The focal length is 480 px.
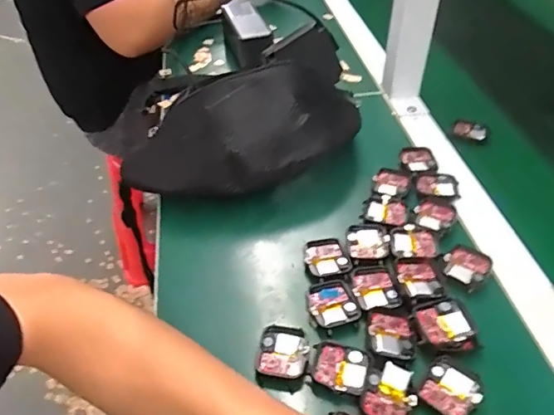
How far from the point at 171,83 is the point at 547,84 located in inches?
41.97

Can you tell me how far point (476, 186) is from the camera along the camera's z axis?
0.500 metres

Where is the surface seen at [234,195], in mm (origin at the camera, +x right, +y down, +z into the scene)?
(-43, -12, 483)

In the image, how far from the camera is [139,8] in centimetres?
74.2

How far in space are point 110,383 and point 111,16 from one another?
1.990 ft

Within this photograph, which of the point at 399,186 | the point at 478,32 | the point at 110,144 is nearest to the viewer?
the point at 399,186

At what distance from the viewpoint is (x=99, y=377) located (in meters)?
0.318

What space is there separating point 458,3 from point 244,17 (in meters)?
0.684

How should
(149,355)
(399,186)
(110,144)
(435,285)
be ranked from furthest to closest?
(110,144) → (399,186) → (435,285) → (149,355)

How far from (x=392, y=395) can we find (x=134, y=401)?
177mm

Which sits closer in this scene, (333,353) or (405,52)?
(333,353)

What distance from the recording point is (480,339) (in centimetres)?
37.0

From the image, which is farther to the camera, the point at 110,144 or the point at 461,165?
the point at 110,144

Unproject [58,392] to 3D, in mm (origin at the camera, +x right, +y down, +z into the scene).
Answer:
(-518, 438, 1134)

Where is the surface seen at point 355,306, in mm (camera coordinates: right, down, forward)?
(64, 82, 395)

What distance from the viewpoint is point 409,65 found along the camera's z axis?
0.617 m

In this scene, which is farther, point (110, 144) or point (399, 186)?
point (110, 144)

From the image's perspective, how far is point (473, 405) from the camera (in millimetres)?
332

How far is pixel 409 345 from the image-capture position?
37.1 centimetres

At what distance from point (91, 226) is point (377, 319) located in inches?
53.48

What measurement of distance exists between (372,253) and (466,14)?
1003 millimetres

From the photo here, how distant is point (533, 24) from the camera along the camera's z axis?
1.152m

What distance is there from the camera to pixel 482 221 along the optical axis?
46.6cm
